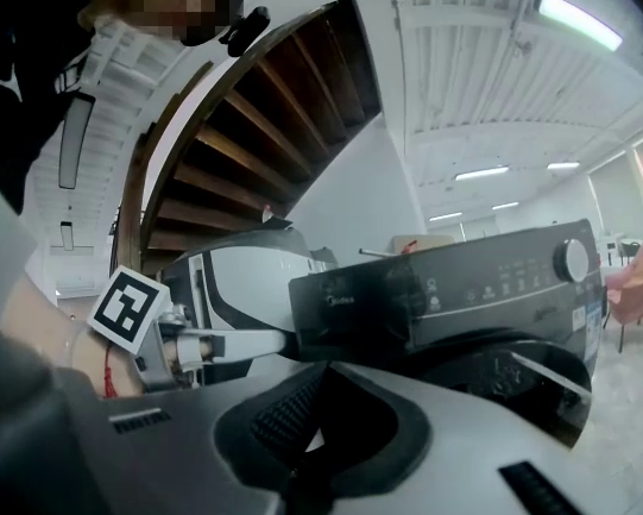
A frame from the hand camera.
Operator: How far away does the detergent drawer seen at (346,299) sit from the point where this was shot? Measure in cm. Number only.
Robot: 26.2
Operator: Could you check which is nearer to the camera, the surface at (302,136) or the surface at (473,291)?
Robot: surface at (473,291)
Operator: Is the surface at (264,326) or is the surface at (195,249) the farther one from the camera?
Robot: surface at (195,249)
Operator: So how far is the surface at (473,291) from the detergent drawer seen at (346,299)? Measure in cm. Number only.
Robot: 18.1
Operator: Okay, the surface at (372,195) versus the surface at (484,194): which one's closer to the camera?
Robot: surface at (372,195)
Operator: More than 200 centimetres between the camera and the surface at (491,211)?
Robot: Yes
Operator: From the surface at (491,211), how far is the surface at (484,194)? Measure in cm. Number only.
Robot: 76.1
